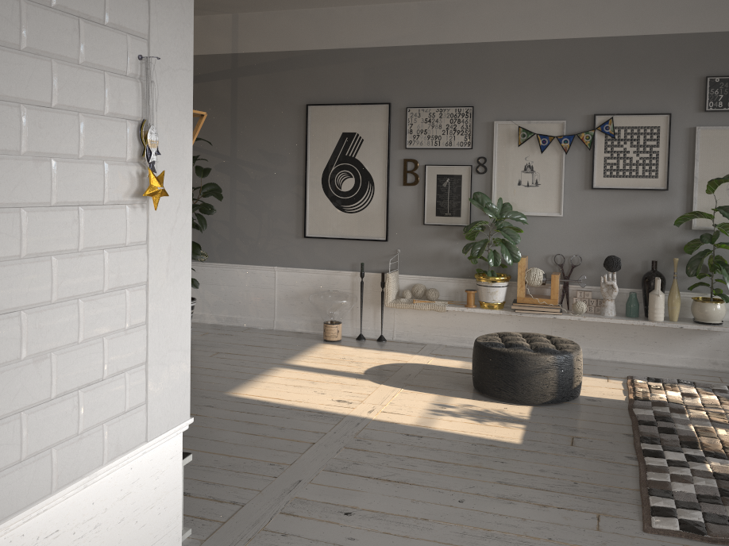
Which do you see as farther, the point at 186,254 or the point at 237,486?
the point at 237,486

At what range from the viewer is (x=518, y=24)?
226 inches

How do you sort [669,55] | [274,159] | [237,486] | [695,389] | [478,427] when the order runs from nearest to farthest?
[237,486] < [478,427] < [695,389] < [669,55] < [274,159]

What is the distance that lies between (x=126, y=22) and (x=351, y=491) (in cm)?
224

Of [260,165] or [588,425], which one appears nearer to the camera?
[588,425]

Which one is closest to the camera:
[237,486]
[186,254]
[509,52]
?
[186,254]

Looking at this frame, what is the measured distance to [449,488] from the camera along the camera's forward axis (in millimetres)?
3313

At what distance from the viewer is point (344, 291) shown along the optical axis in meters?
6.33

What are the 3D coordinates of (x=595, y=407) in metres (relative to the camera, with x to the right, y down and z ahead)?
(1.47, 0.85, 4.55)

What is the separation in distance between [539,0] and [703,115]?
5.23 ft

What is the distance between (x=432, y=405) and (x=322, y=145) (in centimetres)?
285

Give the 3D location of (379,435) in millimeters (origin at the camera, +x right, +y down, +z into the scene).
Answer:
(82, 897, 3981)

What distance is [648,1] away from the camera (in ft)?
17.7

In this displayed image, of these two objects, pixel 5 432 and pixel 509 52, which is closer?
pixel 5 432

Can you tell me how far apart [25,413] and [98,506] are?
45 cm

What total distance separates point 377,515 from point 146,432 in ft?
4.10

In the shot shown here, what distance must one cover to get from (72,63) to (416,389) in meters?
3.57

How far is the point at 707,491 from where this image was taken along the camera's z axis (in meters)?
3.28

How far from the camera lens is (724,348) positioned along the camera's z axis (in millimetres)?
5531

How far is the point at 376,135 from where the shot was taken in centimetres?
621

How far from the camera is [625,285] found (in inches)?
225

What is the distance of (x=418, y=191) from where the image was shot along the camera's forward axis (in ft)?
20.2

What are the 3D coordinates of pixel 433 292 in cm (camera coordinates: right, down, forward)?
(59, 16, 606)
